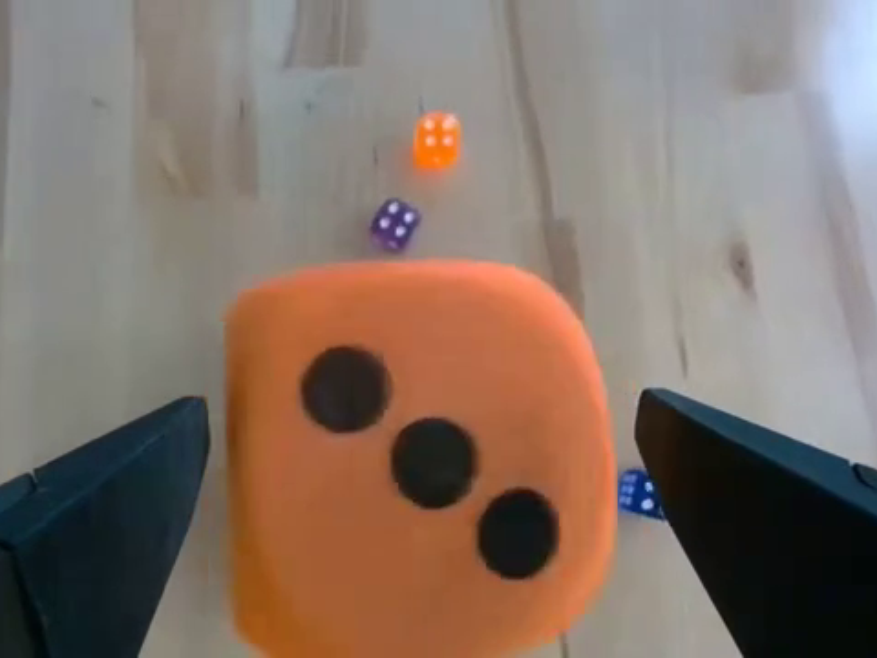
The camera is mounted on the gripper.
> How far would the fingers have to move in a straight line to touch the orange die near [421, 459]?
Around 0.3in, I'd say.
